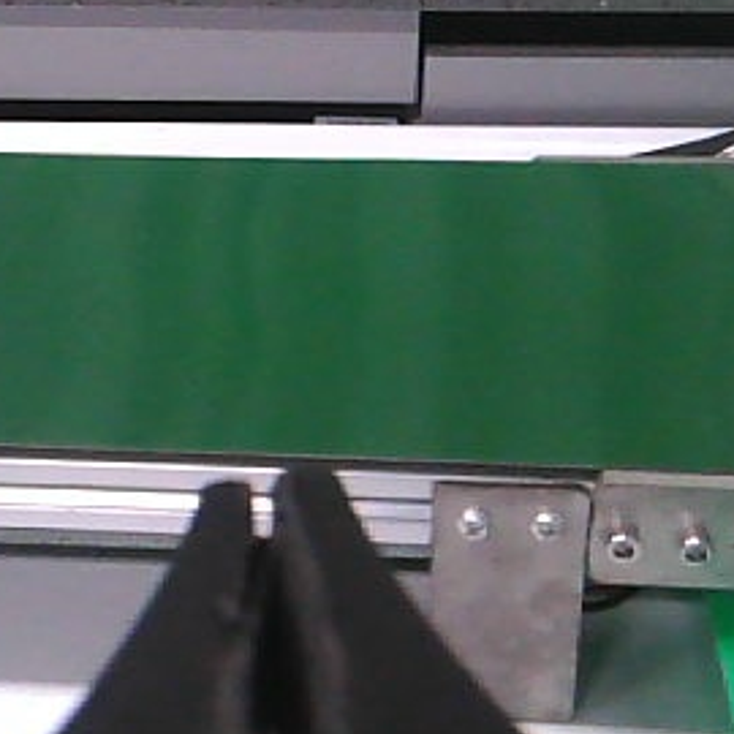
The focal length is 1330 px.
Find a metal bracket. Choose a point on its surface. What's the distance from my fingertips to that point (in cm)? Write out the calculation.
Where the fingertips would meet: pixel (284, 577), depth ≈ 11.7 cm
Metal bracket: pixel (504, 542), depth ≈ 28.0 cm
Ahead = object depth - fingertip depth = 28.0 - 11.7 = 16.3 cm
Right of the fingertips ≈ 4.7 cm
Down from the fingertips ≈ 3.7 cm
Straight-line distance = √(ahead² + right² + down²) = √(16.3² + 4.7² + 3.7²) = 17.4 cm
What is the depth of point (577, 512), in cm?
27.6
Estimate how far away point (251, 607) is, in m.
0.09
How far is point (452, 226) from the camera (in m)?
0.37
